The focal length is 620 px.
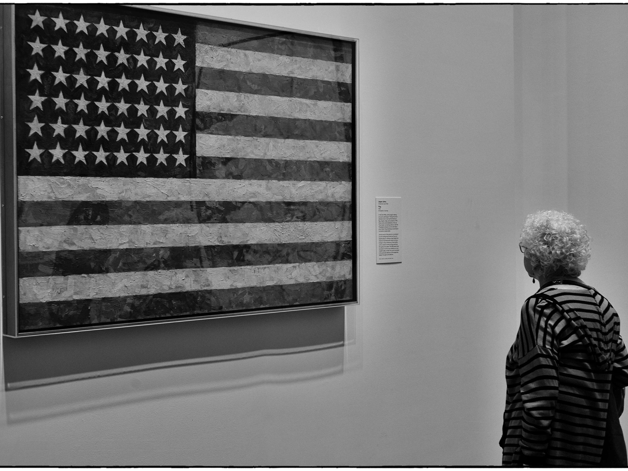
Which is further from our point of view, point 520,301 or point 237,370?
point 520,301

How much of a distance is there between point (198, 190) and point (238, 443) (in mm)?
994

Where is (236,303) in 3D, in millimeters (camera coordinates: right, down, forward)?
(-292, 255, 2334)

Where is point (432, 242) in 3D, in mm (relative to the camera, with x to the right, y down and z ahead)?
(553, 31, 2906)

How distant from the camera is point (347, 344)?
2.67 meters

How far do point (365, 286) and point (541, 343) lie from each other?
87cm

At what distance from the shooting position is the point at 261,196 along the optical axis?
7.84ft

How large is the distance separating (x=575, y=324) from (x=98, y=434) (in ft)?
5.44

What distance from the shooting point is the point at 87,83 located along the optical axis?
6.78ft

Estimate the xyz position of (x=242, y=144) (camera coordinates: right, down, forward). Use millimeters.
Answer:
(-271, -346, 2354)

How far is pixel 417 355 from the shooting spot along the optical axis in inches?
113

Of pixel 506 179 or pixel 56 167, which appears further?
pixel 506 179

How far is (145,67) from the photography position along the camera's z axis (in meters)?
2.17

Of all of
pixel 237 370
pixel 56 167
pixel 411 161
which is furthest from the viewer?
pixel 411 161

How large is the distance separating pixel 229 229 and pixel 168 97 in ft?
1.73

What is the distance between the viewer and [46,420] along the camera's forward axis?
81.9 inches

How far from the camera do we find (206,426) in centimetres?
235

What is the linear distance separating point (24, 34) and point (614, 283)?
2.90 m

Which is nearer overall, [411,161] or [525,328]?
[525,328]

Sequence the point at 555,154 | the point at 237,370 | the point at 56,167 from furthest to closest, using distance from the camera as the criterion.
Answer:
the point at 555,154 → the point at 237,370 → the point at 56,167

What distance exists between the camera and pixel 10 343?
2.01 metres

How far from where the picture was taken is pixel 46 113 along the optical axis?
6.58 feet

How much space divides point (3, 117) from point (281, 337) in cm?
129
